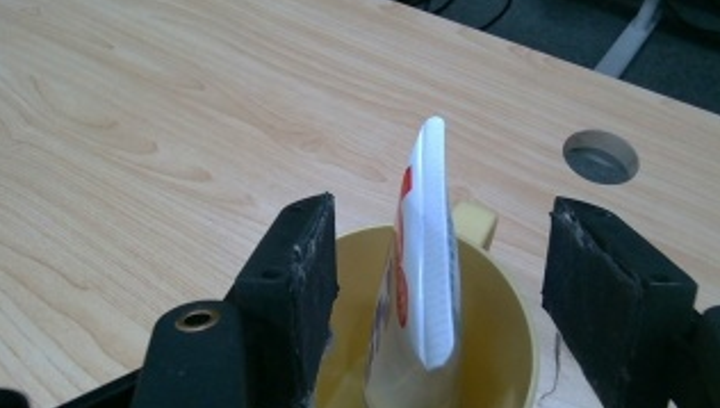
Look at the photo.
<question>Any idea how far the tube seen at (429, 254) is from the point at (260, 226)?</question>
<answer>20.9 cm</answer>
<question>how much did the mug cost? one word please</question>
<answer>unknown</answer>
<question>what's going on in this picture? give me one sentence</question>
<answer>a black two-fingered gripper is open around a white tube with red markings that's standing in a yellow mug on a wooden desk.</answer>
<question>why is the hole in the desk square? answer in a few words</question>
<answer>it's not, it's round</answer>
